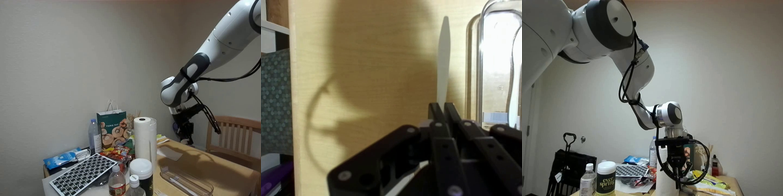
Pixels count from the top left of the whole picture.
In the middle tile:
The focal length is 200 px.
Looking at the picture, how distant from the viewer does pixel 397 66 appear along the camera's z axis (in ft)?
1.162

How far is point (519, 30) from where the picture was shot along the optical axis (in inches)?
11.78

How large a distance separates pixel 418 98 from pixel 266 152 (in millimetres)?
758

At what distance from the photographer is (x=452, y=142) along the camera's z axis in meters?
0.100

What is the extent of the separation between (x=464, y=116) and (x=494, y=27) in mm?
152

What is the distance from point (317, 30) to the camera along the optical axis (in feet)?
1.271

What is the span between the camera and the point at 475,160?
10.0 cm

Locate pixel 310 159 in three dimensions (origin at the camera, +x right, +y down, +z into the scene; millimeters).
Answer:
(-161, 123, 415)

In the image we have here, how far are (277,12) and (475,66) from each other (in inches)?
54.47

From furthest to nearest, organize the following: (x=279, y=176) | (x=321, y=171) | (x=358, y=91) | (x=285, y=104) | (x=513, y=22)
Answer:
(x=279, y=176) > (x=285, y=104) > (x=321, y=171) > (x=358, y=91) > (x=513, y=22)

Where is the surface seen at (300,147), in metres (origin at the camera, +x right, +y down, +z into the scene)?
(-0.182, 0.100, 0.419)

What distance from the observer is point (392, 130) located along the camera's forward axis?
14.35 inches

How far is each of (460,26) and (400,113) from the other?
0.180 metres

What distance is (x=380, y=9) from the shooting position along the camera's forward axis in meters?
0.356

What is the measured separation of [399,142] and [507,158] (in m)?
0.053

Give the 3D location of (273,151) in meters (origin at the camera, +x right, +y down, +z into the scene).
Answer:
(-0.457, 0.208, 0.817)

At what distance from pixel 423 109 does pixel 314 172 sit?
0.256 metres

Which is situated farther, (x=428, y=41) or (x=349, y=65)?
(x=349, y=65)

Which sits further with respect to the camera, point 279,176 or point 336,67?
point 279,176

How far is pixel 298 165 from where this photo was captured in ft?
1.391

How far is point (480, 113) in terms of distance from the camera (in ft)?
1.046

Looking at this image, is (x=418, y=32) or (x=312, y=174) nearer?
(x=418, y=32)

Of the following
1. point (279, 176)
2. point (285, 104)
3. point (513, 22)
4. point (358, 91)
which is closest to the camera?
point (513, 22)
